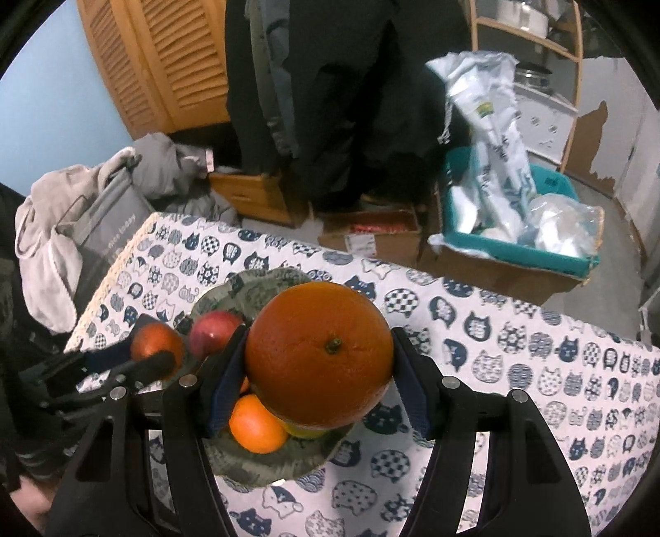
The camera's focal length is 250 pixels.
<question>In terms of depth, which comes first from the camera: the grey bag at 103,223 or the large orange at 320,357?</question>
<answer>The large orange.</answer>
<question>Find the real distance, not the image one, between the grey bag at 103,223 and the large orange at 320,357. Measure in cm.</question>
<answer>59.6 cm.</answer>
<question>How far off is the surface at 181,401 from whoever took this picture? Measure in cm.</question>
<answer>6.2 cm.</answer>
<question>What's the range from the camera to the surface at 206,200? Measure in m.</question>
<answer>0.835 m.</answer>
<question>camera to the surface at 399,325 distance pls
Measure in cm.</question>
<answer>26.3 cm.</answer>
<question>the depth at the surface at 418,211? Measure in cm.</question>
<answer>65.1 cm.</answer>
